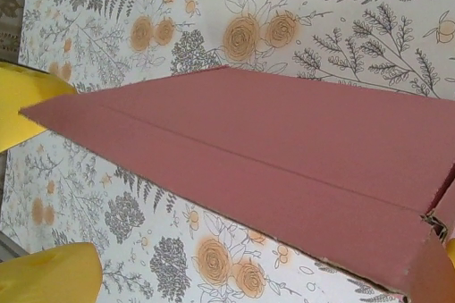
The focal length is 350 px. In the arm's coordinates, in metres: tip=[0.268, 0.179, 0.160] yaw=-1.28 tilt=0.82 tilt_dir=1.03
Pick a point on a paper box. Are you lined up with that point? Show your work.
Paper box: pixel (374, 169)
Going straight down, the gripper lands at: (413, 205)
Gap right in the picture ≈ 0.018 m (measured parallel to the ground, though from here the point appears left of the landing spot)
Gap up in the picture ≈ 0.023 m
Picture right, in the arm's axes = (cos(yaw), sin(yaw)) = (cos(-1.28), sin(-1.28)) = (0.287, -0.958)
Picture up, in the arm's axes = (-sin(yaw), cos(yaw)) = (0.958, 0.287)
Move = gap right × picture right + gap up × picture up = 0.018 × (0.287, -0.958) + 0.023 × (0.958, 0.287) = (0.027, -0.011) m
Target = tip + move = (0.268, 0.179) + (0.027, -0.011) = (0.295, 0.168) m
Length of the move = √(0.027² + (-0.011)²) = 0.029 m
Lined up (within 0.02 m)? 0.029 ≥ 0.02, so no
